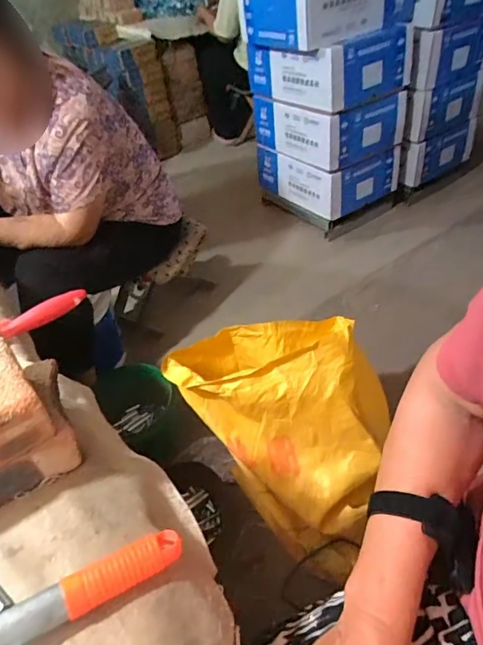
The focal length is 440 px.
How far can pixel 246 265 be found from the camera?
1.716 meters

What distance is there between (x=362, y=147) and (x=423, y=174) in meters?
0.389

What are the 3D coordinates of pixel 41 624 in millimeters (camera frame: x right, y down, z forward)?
(-132, 199, 293)

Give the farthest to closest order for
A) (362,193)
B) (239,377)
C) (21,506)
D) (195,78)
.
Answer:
(195,78) → (362,193) → (239,377) → (21,506)

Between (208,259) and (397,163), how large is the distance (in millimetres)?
791

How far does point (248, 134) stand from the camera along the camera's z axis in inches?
102.63

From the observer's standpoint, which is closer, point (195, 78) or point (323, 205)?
point (323, 205)

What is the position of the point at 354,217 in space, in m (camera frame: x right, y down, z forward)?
(0.424, -0.394, 1.667)

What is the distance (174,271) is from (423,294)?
0.890 m

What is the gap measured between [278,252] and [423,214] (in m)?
0.594

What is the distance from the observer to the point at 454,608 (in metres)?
0.386

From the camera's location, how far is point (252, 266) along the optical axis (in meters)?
1.697

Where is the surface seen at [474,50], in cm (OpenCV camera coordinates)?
(79.5, -92.4, 151.4)

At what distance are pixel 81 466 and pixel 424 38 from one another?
154.4cm

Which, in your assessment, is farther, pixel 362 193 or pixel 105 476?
pixel 362 193

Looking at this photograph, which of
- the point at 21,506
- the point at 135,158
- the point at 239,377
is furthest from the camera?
the point at 135,158

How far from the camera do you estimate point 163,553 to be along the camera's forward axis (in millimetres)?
333

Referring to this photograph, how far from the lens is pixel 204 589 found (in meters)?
0.351

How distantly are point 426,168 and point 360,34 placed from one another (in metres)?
0.631

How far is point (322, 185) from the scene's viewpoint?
158.5 cm

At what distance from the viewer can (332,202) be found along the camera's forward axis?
159.1 centimetres

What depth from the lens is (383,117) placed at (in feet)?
4.823

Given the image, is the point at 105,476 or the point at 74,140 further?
the point at 74,140
